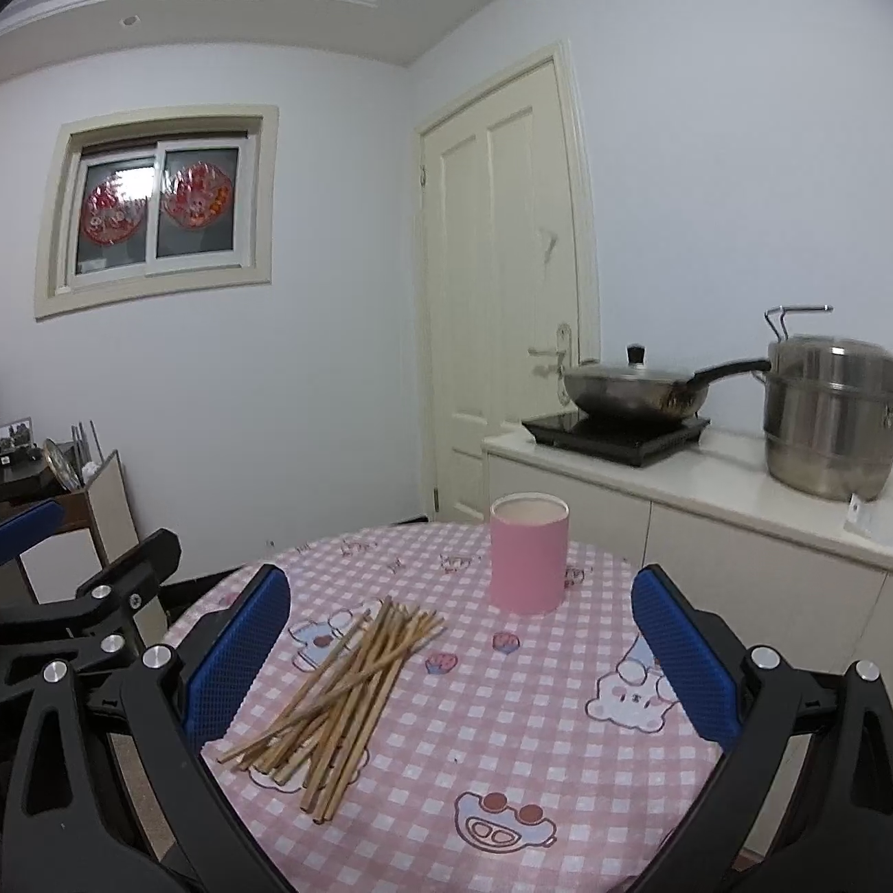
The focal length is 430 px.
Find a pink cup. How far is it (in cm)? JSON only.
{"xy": [528, 525], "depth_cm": 38.7}
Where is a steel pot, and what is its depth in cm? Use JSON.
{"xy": [631, 392], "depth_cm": 71.3}
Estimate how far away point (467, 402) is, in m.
1.716
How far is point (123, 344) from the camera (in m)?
1.193
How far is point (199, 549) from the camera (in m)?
1.498
